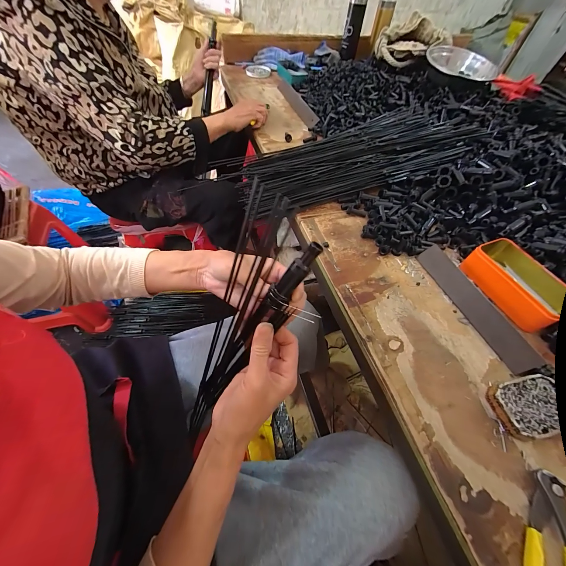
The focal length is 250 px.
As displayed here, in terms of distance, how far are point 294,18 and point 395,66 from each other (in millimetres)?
1574

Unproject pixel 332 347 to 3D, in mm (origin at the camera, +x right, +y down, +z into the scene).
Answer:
(212, 275, 1071)

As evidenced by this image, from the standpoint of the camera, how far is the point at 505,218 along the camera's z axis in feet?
1.542

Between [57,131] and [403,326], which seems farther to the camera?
[57,131]

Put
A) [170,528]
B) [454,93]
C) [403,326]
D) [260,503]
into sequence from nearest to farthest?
1. [170,528]
2. [260,503]
3. [403,326]
4. [454,93]

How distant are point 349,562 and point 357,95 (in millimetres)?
1031

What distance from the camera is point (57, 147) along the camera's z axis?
0.621m

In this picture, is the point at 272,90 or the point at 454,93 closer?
the point at 454,93

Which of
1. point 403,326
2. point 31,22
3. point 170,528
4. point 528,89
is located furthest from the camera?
point 528,89

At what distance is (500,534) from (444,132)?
0.713 meters

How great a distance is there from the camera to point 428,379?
33.0 cm

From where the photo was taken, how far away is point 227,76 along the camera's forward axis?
2.878 feet

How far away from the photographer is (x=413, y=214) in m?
0.489

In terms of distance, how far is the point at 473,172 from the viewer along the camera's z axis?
20.18 inches

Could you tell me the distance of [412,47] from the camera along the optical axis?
847 millimetres

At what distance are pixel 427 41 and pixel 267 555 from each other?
4.469 ft

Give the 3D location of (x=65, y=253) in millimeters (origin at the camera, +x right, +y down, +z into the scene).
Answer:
(-307, -42, 354)

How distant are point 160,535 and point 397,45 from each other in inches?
52.94

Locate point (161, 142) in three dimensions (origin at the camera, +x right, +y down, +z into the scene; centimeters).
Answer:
(-26.2, -30.4, 54.1)

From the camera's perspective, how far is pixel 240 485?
0.338 meters

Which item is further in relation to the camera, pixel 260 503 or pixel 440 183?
pixel 440 183

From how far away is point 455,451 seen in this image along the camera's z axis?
28.2 cm

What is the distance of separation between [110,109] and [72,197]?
1.274m
